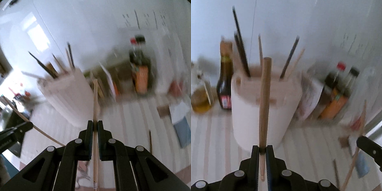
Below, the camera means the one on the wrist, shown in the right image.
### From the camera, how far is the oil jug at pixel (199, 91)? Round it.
12 in

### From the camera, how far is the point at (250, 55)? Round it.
14 in

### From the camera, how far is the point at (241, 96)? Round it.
8 in

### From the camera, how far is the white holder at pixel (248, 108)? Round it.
8 in

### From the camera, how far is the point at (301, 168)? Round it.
13 in

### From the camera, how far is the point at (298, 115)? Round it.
16 in

